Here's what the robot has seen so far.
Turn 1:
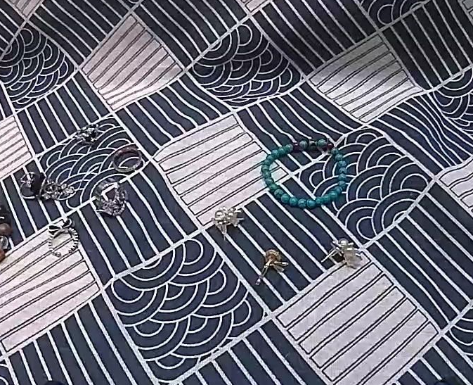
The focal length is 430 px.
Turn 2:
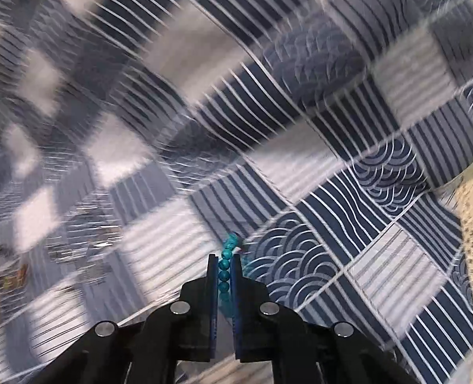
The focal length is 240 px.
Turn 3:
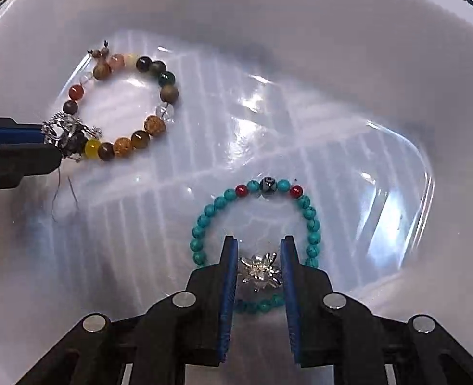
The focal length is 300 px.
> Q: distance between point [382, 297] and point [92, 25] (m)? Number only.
0.236
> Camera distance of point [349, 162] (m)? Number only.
0.137
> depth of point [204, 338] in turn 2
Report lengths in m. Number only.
0.064
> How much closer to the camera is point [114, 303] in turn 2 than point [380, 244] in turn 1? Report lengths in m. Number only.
0.082
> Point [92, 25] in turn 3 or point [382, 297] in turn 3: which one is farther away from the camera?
point [92, 25] in turn 3
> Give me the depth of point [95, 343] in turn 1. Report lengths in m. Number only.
0.231
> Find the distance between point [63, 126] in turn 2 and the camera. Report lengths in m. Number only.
0.271
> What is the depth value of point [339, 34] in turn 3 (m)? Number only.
0.109
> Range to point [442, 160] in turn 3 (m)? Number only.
0.124
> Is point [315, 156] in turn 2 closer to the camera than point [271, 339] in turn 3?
nope
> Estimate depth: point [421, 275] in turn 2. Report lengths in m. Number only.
0.154
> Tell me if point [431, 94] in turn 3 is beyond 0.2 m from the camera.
nope
